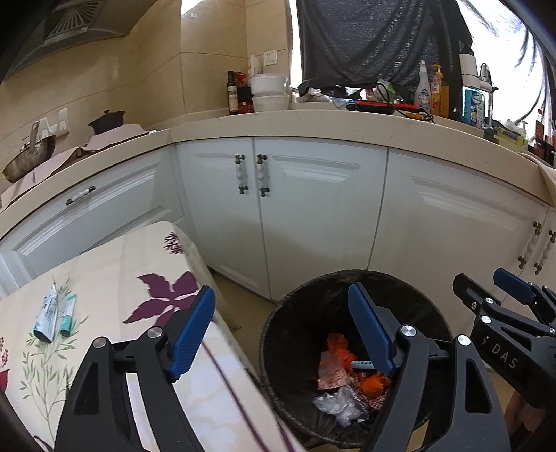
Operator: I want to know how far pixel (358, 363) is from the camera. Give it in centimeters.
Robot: 30.7 centimeters
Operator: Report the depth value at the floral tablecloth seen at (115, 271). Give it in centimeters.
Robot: 25.7 centimeters
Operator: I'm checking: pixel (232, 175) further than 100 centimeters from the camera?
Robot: no
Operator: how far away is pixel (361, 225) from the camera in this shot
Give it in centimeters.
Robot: 47.8 centimeters
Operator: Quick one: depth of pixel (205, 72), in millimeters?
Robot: 736 millimeters
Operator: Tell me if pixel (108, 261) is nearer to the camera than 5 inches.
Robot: no
